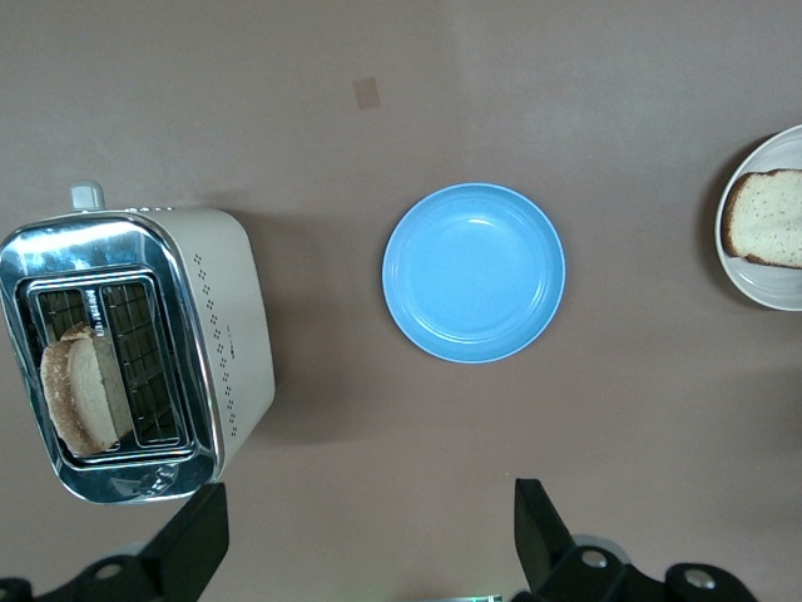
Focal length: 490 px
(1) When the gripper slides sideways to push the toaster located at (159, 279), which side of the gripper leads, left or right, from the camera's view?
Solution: Left
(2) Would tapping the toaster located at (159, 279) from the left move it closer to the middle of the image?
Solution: Yes
